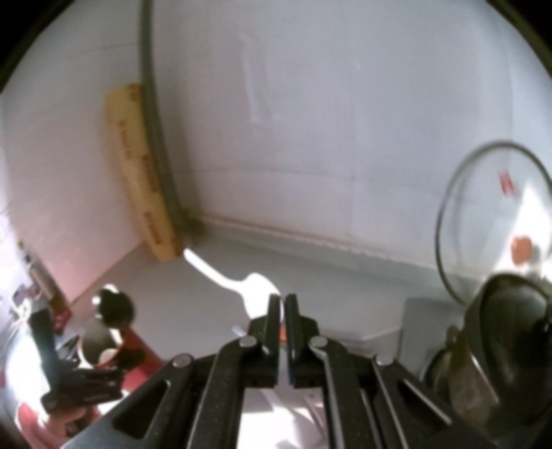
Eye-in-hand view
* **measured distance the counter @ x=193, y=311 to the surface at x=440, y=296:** 50.9cm.
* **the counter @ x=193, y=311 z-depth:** 38.9cm.
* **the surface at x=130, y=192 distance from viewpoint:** 41.0cm.
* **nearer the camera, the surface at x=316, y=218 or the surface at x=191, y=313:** The surface at x=191, y=313.
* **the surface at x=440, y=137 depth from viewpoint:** 23.9cm.
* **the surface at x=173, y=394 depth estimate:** 4.7cm.
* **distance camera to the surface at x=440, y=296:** 33.7cm.
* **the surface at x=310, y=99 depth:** 30.9cm.
